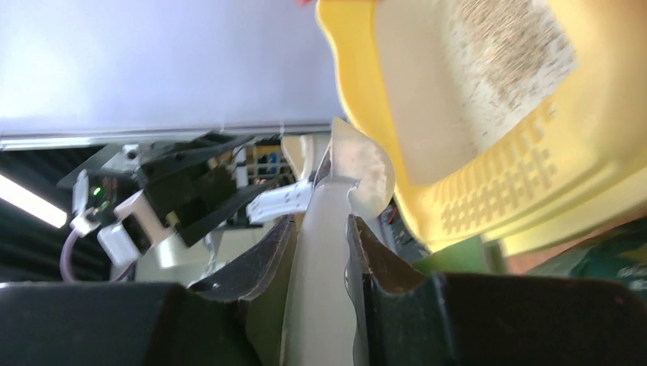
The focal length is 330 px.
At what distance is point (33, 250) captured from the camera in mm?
2700

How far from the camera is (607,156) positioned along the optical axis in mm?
139

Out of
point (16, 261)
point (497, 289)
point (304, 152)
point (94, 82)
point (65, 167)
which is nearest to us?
point (497, 289)

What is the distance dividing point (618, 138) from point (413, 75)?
0.990 feet

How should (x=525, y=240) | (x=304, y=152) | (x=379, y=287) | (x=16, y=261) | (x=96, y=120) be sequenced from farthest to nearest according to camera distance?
(x=16, y=261), (x=304, y=152), (x=96, y=120), (x=525, y=240), (x=379, y=287)

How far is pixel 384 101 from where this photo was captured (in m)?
0.388

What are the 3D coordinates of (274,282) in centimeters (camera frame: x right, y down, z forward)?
(-1.1, 2.5, 8.2)

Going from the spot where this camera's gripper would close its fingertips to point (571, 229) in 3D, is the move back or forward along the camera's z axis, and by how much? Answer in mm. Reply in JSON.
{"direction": "forward", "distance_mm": 20}

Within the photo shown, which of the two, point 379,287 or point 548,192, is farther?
point 548,192

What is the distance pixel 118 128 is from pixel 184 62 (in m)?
0.305

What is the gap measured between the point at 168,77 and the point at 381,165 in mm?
663

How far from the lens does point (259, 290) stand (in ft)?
0.222

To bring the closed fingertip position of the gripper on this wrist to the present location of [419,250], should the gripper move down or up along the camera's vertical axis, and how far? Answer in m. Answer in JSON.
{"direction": "down", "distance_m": 0.092}

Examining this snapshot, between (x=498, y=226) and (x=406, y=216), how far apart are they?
0.116 m

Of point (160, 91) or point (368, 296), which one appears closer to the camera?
point (368, 296)

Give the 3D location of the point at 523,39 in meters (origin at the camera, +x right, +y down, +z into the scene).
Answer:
(0.181, -0.127, 0.289)

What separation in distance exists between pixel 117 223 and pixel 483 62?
40.8 centimetres

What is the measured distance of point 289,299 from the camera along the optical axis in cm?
10.9

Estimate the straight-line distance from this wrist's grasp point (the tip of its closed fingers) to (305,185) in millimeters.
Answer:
431

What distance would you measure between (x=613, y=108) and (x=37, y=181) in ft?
11.909

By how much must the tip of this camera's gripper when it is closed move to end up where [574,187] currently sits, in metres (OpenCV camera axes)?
(0.125, -0.015, 0.009)

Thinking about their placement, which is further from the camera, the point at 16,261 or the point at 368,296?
the point at 16,261

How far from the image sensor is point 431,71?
16.43 inches

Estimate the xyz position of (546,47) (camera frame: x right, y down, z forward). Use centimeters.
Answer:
(18.6, -11.0, 26.6)

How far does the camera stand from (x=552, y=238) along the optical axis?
180mm

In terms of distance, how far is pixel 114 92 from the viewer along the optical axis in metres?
0.715

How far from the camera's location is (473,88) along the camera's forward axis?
363 mm
